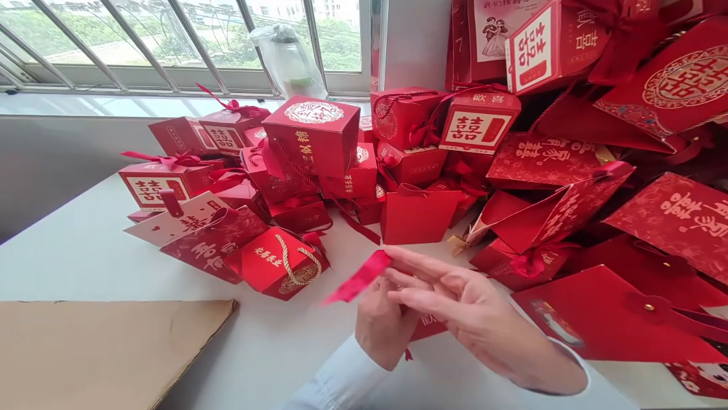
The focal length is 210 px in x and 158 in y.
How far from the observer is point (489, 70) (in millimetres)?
298

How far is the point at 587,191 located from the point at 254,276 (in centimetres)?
43.3

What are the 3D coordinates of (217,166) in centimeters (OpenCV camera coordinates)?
(-29.1, -10.2, 45.8)

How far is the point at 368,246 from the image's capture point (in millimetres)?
413

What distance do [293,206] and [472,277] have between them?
0.287 meters

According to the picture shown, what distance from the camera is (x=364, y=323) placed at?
20.2 centimetres

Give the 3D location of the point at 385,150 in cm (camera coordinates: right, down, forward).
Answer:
(4.0, -13.1, 39.7)

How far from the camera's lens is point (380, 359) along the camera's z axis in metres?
0.184

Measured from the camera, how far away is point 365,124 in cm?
42.4

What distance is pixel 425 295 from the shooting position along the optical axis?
0.154 meters

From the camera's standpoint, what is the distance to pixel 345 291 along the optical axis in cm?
18.2

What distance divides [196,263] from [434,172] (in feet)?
1.372

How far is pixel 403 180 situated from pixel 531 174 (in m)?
0.202

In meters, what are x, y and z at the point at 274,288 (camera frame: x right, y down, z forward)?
(-0.116, 0.146, 0.287)

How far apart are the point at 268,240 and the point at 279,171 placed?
14.0 cm

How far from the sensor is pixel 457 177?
40.8 centimetres

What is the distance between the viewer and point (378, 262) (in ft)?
0.650

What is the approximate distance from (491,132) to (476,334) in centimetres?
33.7

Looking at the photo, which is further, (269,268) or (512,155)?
(512,155)
